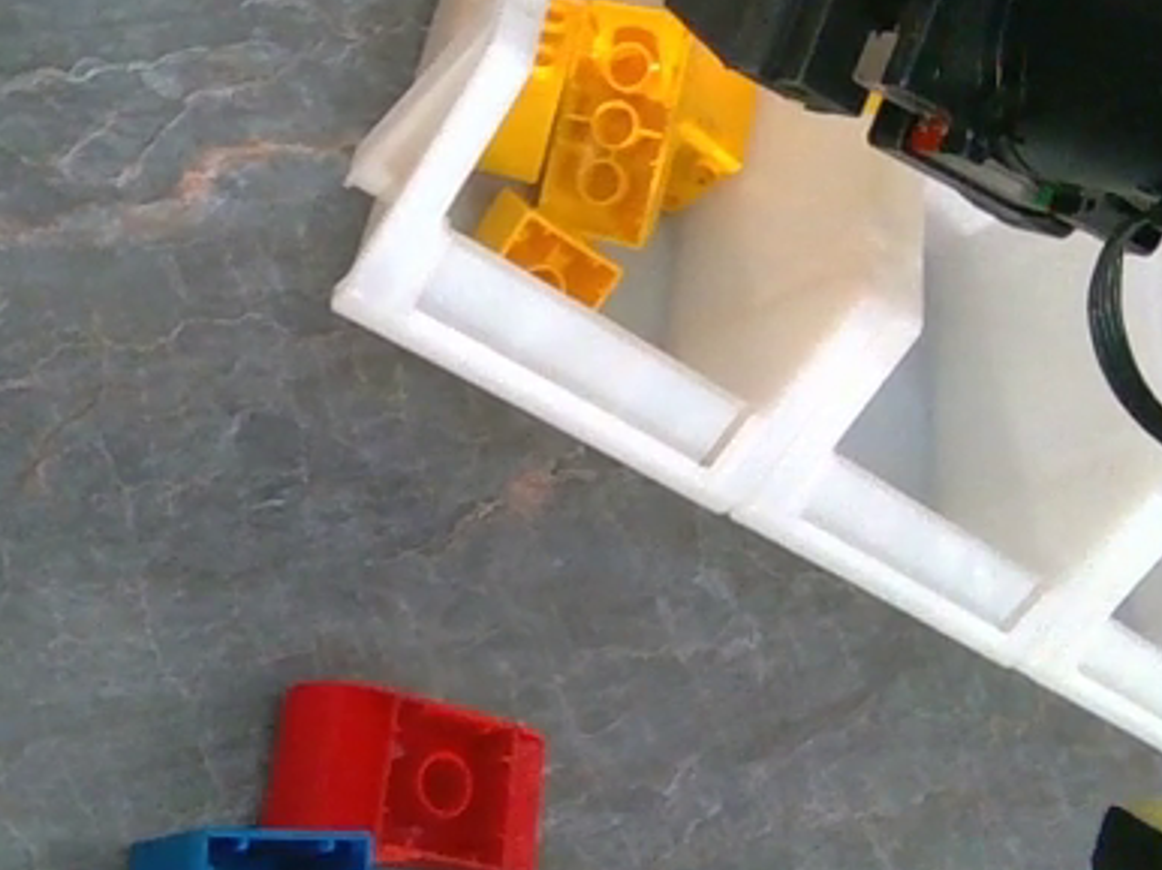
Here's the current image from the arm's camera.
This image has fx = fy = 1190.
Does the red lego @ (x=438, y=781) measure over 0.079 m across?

No.

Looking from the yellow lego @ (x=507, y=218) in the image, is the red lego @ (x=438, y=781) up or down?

Down.

